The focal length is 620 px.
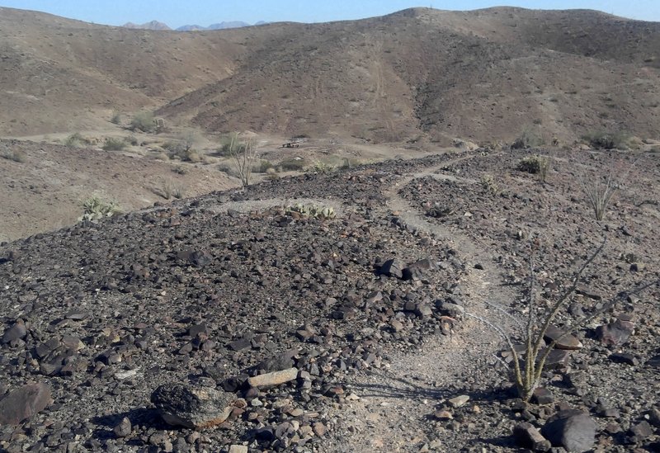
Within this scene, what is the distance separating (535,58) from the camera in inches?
2030

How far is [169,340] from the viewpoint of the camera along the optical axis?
6352 millimetres

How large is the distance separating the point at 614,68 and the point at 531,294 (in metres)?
50.3

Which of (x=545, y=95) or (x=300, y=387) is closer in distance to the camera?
(x=300, y=387)

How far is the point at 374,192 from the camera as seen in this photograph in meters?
12.6

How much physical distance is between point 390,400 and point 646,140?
119ft

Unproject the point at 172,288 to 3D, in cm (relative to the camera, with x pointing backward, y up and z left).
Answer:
(-759, -75, 191)

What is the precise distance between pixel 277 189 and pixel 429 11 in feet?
198

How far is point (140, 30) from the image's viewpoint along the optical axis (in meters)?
70.7

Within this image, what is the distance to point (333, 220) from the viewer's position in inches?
402

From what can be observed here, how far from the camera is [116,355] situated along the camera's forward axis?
601 centimetres

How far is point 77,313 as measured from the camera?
22.7ft

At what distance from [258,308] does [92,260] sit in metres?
3.03

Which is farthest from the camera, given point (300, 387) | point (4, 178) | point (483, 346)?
point (4, 178)

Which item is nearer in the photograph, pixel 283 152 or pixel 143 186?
pixel 143 186

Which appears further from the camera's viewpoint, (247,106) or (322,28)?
(322,28)

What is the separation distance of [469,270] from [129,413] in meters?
5.11

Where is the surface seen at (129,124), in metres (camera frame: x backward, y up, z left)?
(-44.16, 7.23, 14.20)

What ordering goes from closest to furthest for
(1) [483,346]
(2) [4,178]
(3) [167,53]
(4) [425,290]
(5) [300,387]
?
(5) [300,387], (1) [483,346], (4) [425,290], (2) [4,178], (3) [167,53]

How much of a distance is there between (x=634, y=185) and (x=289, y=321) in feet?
43.8

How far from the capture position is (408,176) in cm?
1466

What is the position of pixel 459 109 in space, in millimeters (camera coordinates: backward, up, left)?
(-43906, 8236, -9135)

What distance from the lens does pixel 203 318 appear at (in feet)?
22.3
